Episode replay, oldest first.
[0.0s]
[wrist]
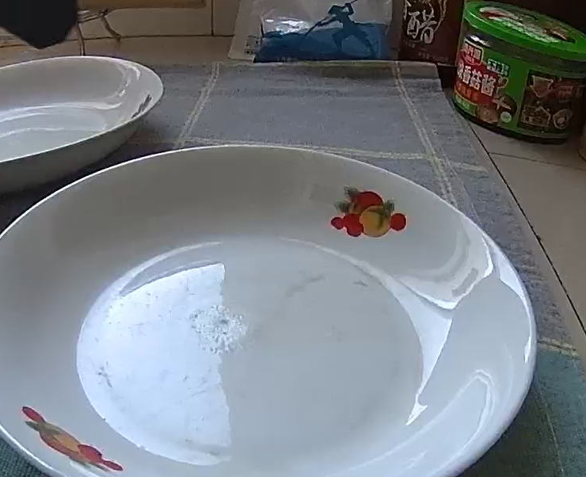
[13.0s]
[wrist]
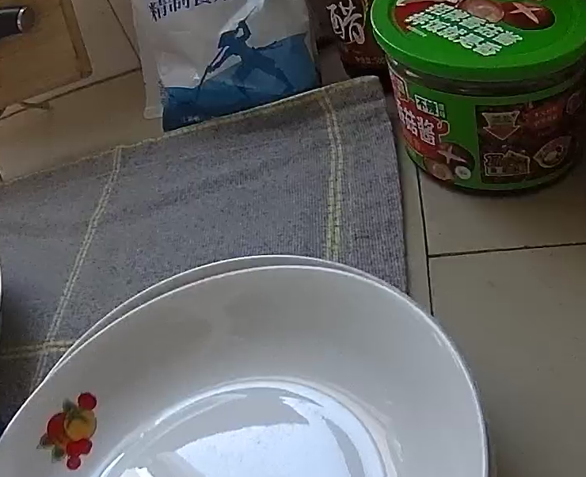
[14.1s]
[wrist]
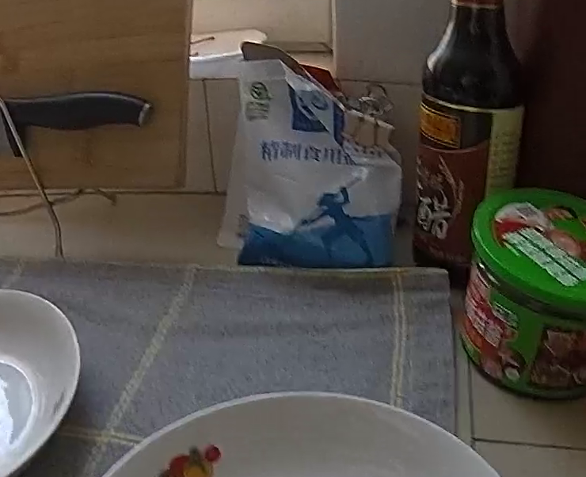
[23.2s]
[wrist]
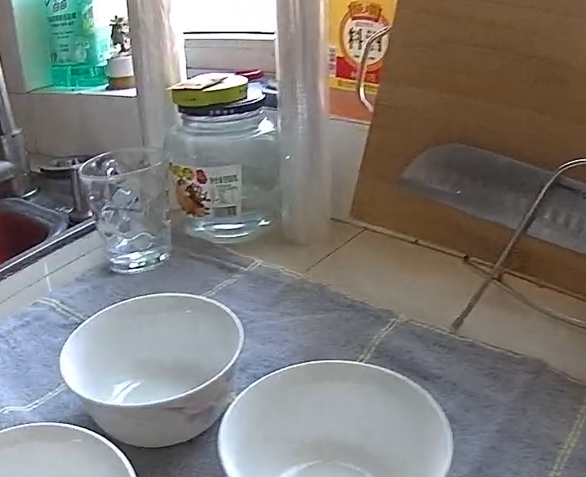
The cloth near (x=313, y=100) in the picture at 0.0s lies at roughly 405 millimeters from the camera.
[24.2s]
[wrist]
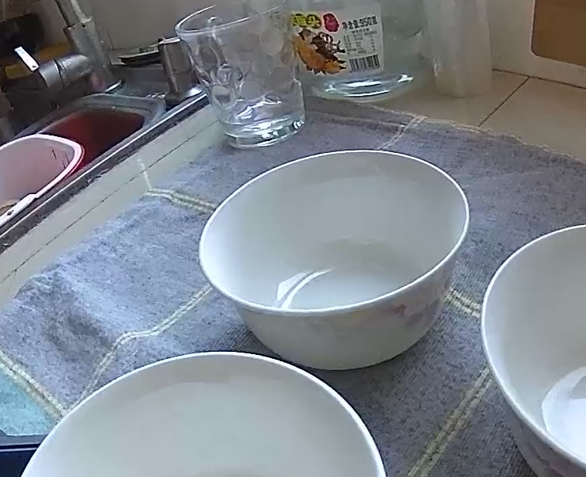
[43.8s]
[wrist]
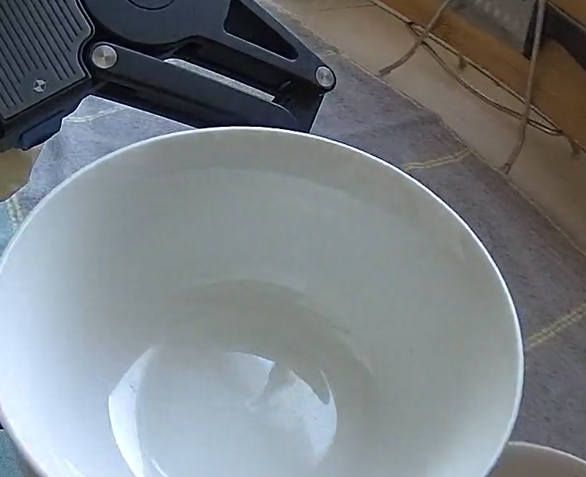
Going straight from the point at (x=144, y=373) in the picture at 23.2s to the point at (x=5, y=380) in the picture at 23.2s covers 110 millimeters.
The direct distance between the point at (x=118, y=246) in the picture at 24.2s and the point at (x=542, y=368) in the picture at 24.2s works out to 250 millimeters.
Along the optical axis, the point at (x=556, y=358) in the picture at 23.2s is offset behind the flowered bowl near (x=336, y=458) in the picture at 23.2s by 88 millimeters.
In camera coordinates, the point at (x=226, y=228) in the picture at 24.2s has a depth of 252 millimeters.
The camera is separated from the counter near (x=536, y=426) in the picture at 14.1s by 281 millimeters.
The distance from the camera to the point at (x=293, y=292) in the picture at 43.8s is 147 millimeters.
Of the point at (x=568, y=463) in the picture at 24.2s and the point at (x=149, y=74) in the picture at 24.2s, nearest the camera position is the point at (x=568, y=463) in the picture at 24.2s.
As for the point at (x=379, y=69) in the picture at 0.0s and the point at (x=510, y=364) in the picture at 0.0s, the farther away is the point at (x=379, y=69) in the picture at 0.0s.
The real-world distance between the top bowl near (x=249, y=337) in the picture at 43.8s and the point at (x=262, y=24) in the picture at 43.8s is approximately 96 millimeters.
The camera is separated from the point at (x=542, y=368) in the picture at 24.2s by 195 millimeters.
